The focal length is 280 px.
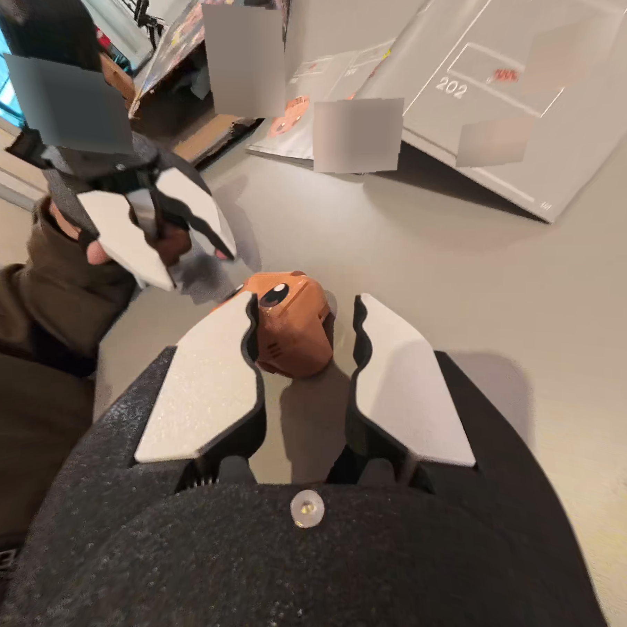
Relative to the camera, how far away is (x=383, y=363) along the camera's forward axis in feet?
0.288

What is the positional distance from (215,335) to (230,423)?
3.7 centimetres

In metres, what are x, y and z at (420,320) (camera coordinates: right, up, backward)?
(0.060, -0.004, -0.157)

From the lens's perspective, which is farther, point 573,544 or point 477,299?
point 477,299

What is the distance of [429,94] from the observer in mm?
154

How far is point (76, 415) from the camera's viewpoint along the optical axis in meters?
0.318

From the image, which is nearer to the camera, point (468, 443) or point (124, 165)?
point (468, 443)

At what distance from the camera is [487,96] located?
0.483 ft

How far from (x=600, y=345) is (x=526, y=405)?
3.7cm

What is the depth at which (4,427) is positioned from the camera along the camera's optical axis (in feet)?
0.883

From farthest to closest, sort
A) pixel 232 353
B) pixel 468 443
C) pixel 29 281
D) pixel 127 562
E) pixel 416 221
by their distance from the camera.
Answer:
pixel 29 281
pixel 416 221
pixel 232 353
pixel 468 443
pixel 127 562

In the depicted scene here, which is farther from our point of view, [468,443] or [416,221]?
[416,221]

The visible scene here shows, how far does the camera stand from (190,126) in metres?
0.484

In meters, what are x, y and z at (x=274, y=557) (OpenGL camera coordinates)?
(-0.006, -0.038, -0.044)

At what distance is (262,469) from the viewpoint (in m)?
0.176

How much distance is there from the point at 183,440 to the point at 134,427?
0.013 m

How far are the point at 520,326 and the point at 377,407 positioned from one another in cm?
10.0

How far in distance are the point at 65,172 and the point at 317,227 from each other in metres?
0.183

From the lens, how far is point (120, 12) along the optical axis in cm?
432.4

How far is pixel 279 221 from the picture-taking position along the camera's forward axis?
10.12 inches

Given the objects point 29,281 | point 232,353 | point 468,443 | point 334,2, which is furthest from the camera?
point 334,2

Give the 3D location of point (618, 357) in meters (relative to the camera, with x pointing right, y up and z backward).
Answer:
(0.118, -0.017, -0.111)

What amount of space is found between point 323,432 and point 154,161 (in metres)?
0.241
